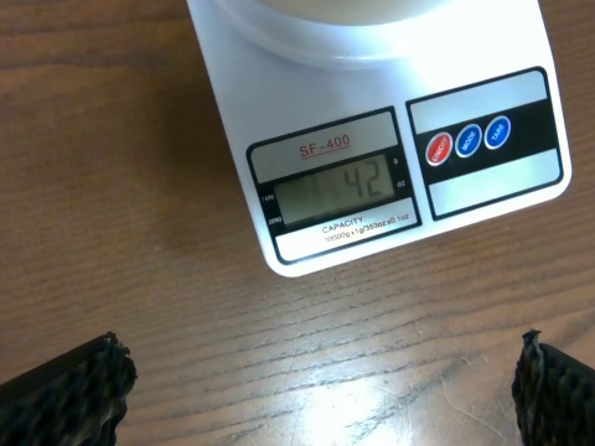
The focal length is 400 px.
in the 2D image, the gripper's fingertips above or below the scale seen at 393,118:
below
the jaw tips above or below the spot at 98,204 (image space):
below
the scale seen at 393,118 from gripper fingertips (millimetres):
118
